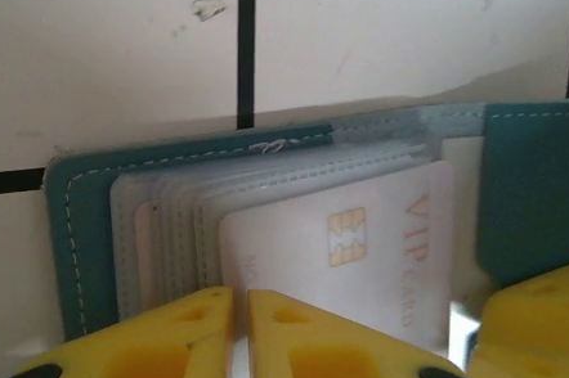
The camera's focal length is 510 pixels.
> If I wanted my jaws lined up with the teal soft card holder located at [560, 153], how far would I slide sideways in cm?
right 8.1 cm
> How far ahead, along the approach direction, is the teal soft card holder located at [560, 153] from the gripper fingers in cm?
4.4 cm
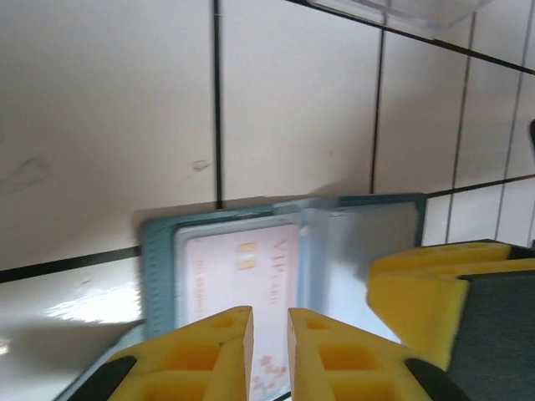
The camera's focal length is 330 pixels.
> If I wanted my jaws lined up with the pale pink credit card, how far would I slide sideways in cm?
left 1.1 cm
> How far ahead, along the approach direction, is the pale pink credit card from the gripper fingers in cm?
4.5 cm
